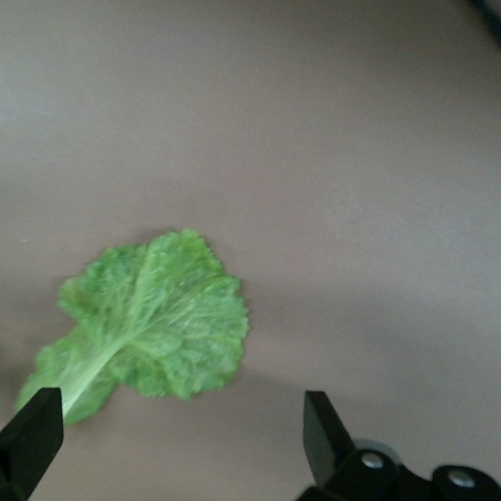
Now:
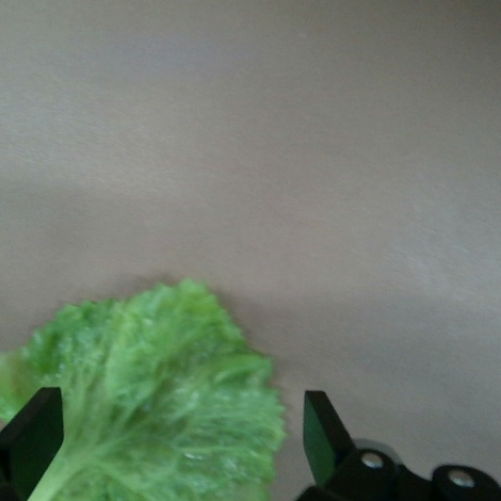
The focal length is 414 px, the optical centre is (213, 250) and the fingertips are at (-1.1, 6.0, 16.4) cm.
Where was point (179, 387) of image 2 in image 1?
[182, 298]
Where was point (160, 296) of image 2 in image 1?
[170, 238]
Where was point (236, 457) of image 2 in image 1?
[218, 341]
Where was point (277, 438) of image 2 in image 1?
[244, 329]
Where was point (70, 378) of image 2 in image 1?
[112, 295]
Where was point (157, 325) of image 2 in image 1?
[168, 256]
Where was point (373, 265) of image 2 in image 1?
[304, 220]
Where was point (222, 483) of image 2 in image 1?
[209, 357]
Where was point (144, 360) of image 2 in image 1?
[161, 279]
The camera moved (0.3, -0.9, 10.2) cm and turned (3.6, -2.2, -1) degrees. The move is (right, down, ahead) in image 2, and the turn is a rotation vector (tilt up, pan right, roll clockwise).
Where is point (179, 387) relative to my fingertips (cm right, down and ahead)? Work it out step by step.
Match in image 1: (182, 298)
Lens distortion: small
With the camera's turn undone = (182, 298) rotated by (-3.6, 2.2, 1) degrees = (197, 324)
Parallax in y = 324 − 387 = -63 px
Pixels from centre = 324 − 250 = 74 px
Depth = (focal length × move down − pixels from centre × move ahead) ÷ parallax = (414 × (-0.9) − 74 × 10.2) ÷ (-63) = (-372.6 − 754.8) ÷ (-63) = -1127.4 ÷ (-63) = 17.9 cm
Right of the camera = (x − centre x) × depth ÷ focal length = (179 − 213) × 17.9 ÷ 414 = -1.5 cm
Down from the camera = (y − centre y) × depth ÷ focal length = (387 − 250) × 17.9 ÷ 414 = 5.9 cm
Offset = (right, down, depth) − fingertips = (-1.5, 5.9, 17.9) − (-1.1, 6.0, 16.4) = (-0.4, -0.1, 1.5) cm
Would closing now pinch that exact spot? no
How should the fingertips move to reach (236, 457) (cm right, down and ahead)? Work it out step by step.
Match in image 1: (218, 341)
Lens distortion: small
With the camera's turn undone = (218, 341) rotated by (-3.6, 2.2, 1) degrees = (232, 369)
Parallax in y = 369 − 457 = -88 px
Pixels from centre = 369 − 250 = 119 px
Depth = (focal length × move down − pixels from centre × move ahead) ÷ parallax = (414 × (-0.9) − 119 × 10.2) ÷ (-88) = (-372.6 − 1213.8) ÷ (-88) = -1586.4 ÷ (-88) = 18.0 cm
Right of the camera = (x − centre x) × depth ÷ focal length = (236 − 213) × 18.0 ÷ 414 = 1.0 cm
Down from the camera = (y − centre y) × depth ÷ focal length = (457 − 250) × 18.0 ÷ 414 = 9.0 cm
Offset = (right, down, depth) − fingertips = (1.0, 9.0, 18.0) − (-1.1, 6.0, 16.4) = (2.1, 3.0, 1.6) cm
Would closing now pinch that exact spot? no
